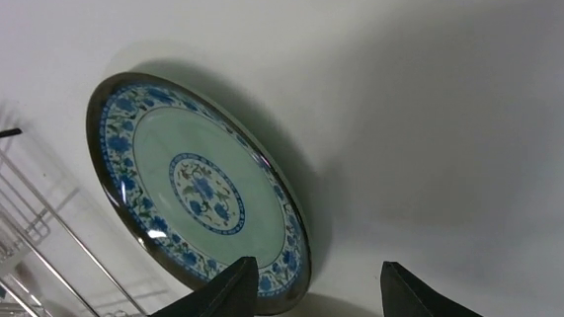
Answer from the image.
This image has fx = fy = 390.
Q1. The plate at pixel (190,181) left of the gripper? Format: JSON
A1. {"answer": true}

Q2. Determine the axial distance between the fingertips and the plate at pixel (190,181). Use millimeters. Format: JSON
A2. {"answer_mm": 75}

